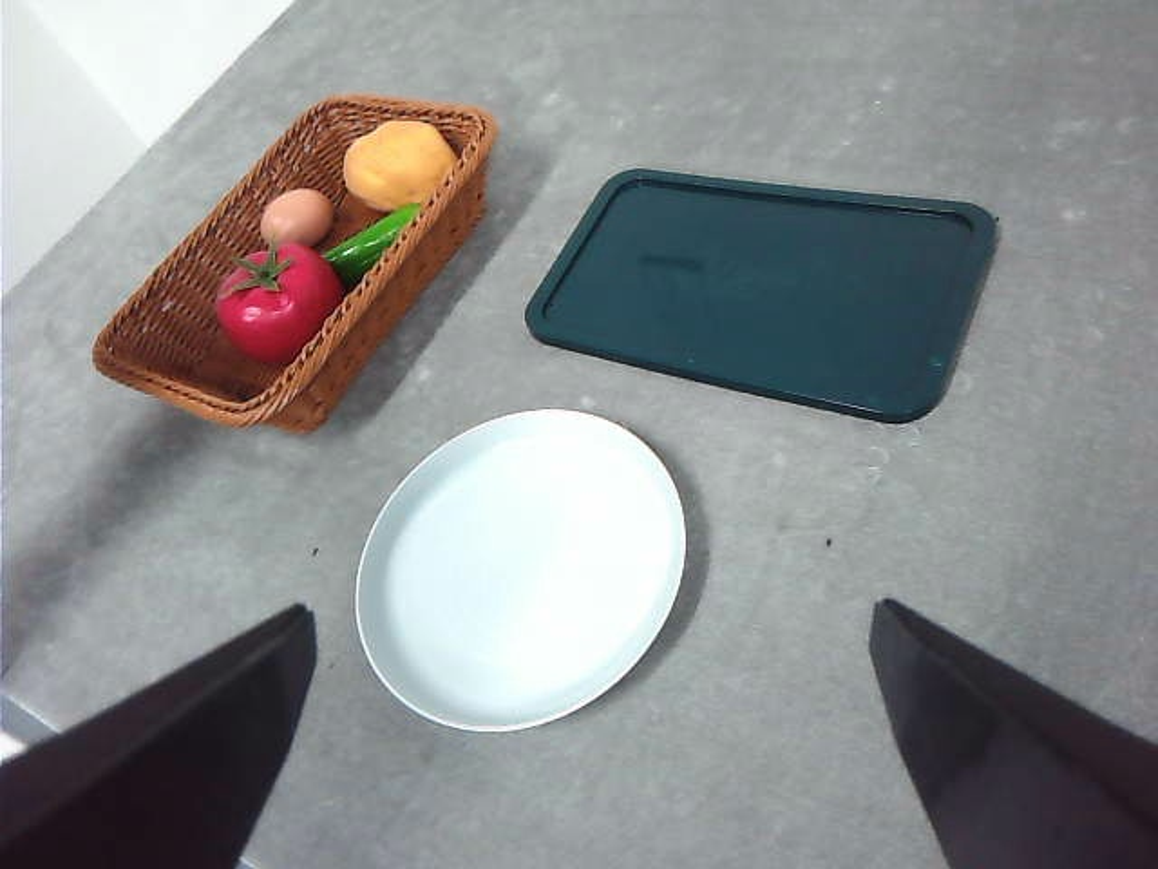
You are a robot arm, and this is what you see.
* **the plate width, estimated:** 18.6 cm
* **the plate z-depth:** 44.7 cm
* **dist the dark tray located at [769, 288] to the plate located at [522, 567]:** 23.1 cm
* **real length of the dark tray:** 27.0 cm
